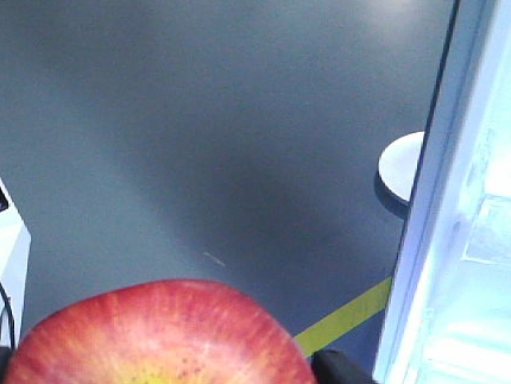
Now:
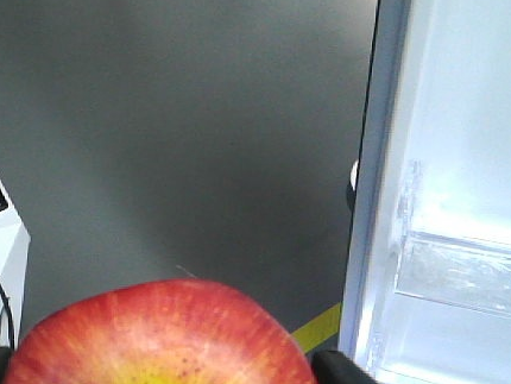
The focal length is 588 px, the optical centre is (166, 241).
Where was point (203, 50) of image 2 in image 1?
[227, 43]
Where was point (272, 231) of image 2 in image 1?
[303, 220]
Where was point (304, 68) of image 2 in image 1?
[330, 59]
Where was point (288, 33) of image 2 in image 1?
[311, 25]
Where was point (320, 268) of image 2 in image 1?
[352, 256]
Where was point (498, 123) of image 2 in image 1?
out of view
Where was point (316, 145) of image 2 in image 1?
[344, 135]
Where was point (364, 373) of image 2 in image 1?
on the gripper
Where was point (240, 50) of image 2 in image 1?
[264, 42]
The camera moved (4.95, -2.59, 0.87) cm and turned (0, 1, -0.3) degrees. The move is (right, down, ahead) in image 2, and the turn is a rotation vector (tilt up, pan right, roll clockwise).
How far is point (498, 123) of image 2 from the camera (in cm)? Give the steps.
In image 1: out of view, so can't triangulate
Estimated depth: about 42.0 cm
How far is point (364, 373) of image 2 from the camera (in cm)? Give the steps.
In image 1: it moves with the camera, so can't triangulate
Estimated depth: about 10.7 cm
